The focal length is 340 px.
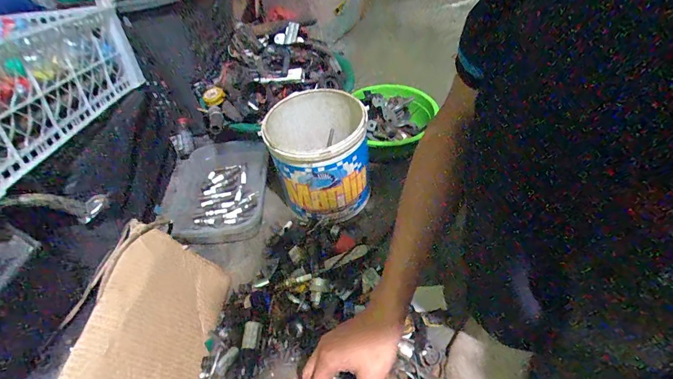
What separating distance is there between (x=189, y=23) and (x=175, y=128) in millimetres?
245

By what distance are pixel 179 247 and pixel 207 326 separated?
12.7 cm

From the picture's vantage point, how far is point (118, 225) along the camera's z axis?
0.51m

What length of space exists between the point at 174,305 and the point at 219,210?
0.24 metres

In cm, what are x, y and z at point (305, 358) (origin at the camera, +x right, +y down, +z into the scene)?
(-4.5, 24.9, 50.8)

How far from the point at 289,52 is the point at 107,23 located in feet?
1.07

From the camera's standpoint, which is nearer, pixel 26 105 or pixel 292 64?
pixel 26 105

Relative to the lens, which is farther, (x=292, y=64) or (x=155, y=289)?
(x=292, y=64)

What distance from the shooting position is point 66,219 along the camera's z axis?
44.8cm

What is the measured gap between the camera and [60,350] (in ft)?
1.30

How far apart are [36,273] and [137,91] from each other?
0.40 metres

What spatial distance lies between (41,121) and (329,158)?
384mm

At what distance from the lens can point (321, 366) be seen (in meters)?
0.37

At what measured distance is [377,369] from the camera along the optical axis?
1.205ft

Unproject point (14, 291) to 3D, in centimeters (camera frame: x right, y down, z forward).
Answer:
(-36.5, 11.6, 39.0)

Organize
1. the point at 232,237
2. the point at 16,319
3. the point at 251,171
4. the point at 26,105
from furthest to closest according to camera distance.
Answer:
the point at 251,171 > the point at 232,237 > the point at 26,105 > the point at 16,319

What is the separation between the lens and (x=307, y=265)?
57.5 cm

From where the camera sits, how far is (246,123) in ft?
2.38

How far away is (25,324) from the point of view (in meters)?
0.39

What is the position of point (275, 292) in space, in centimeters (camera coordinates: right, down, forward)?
(-9.6, 16.3, 54.6)

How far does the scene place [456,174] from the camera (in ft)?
1.32

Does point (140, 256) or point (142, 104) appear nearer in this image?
point (140, 256)

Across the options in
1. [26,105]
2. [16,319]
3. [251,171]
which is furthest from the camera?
[251,171]
